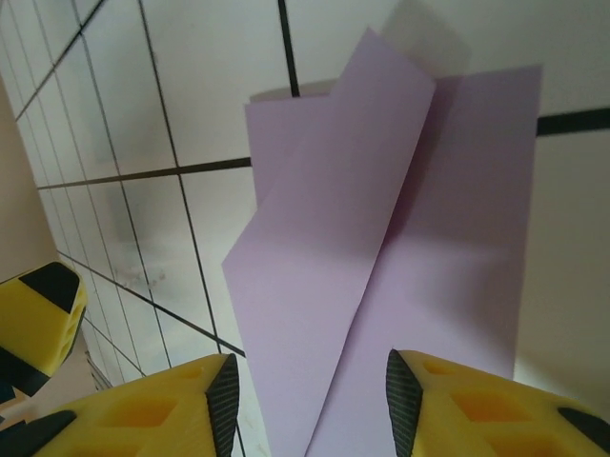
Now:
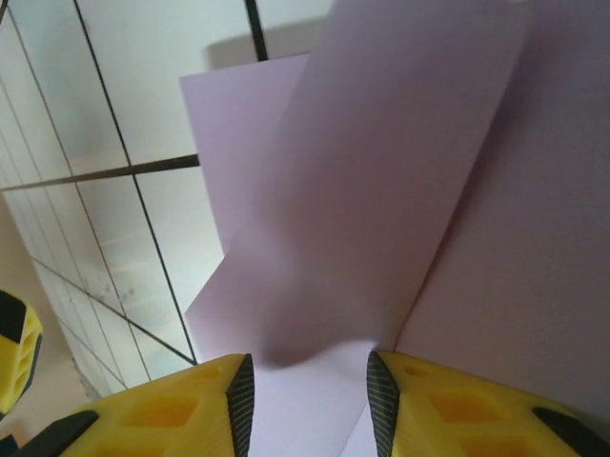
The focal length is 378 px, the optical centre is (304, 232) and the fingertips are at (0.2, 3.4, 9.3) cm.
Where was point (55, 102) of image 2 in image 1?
[113, 112]
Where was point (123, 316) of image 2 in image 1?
[150, 301]
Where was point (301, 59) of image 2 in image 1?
[322, 98]
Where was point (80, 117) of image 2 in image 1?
[135, 126]
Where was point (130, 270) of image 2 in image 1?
[163, 259]
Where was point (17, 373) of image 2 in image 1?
[64, 341]
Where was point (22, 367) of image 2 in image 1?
[68, 335]
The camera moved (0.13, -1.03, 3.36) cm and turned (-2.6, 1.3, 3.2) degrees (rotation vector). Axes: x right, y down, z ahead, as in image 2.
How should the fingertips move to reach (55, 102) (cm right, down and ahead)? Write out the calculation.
Same point in image 1: (113, 112)
Lens distortion: small
Corrected for the turn = (113, 112) rotated by (2.6, -1.3, -3.2) degrees = (92, 103)
Shift in x = 92 − 55 = 37 px
Pixels from centre = 92 − 304 = -212 px
Depth = (focal length × move right − pixels from centre × move ahead) ÷ shift = (378 × 0.13 − (-212) × 3.36) ÷ 37 = (49.14 − (-712.32)) ÷ 37 = 761.46 ÷ 37 = 20.6 cm
Right of the camera ≈ -13.8 cm
Down from the camera ≈ -7.2 cm
Offset = (right, down, depth) − fingertips = (-13.8, -7.2, 20.6) − (0.2, 3.4, 9.3) = (-14.0, -10.6, 11.3) cm
Would closing now pinch that exact spot? no
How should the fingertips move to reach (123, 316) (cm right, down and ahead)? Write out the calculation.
Same point in image 1: (150, 301)
Lens distortion: small
Corrected for the turn = (150, 301) rotated by (2.6, -1.3, -3.2) degrees = (145, 293)
Shift in y = 293 − 316 = -23 px
Pixels from centre = 293 − 232 = 61 px
Depth = (focal length × move down − pixels from centre × move ahead) ÷ shift = (378 × (-1.03) − 61 × 3.36) ÷ (-23) = (-389.34 − 204.96) ÷ (-23) = -594.3 ÷ (-23) = 25.8 cm
Right of the camera ≈ -12.5 cm
Down from the camera ≈ 5.8 cm
Offset = (right, down, depth) − fingertips = (-12.5, 5.8, 25.8) − (0.2, 3.4, 9.3) = (-12.7, 2.4, 16.5) cm
Would closing now pinch that exact spot? no
